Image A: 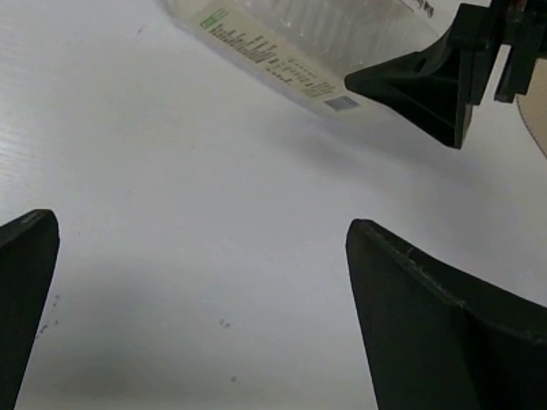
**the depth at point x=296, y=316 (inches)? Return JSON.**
{"answer_in": 16.2}

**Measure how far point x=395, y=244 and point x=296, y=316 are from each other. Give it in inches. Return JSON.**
{"answer_in": 11.8}

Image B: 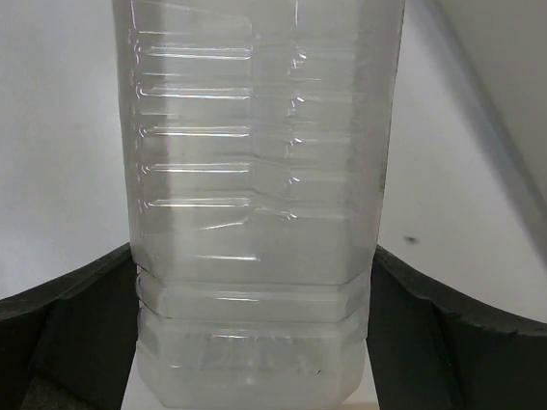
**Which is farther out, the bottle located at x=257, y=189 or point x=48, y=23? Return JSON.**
{"answer": "point x=48, y=23"}

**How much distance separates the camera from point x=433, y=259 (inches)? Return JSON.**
{"answer_in": 18.5}

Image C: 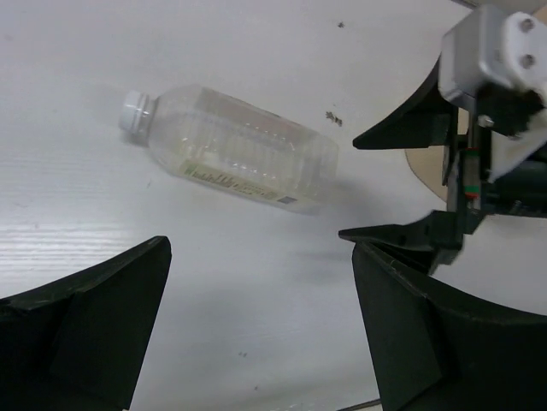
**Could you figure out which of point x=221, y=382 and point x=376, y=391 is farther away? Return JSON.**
{"answer": "point x=376, y=391"}

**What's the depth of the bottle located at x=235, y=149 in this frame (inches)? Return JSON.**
{"answer_in": 13.3}

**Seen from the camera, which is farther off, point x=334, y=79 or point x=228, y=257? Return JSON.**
{"answer": "point x=334, y=79"}

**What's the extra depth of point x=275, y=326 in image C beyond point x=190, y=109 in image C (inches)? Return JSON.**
{"answer_in": 3.0}

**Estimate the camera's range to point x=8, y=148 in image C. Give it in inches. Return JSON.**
{"answer_in": 12.2}

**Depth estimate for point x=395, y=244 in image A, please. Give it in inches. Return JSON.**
{"answer_in": 4.8}

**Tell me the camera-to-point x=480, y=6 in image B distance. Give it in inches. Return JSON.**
{"answer_in": 17.1}

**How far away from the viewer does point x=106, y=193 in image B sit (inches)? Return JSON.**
{"answer_in": 16.0}

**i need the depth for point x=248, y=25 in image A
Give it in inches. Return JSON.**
{"answer_in": 13.0}

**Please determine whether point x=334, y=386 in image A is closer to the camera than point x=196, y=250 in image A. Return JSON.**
{"answer": false}

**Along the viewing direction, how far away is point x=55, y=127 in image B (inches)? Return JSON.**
{"answer_in": 15.9}

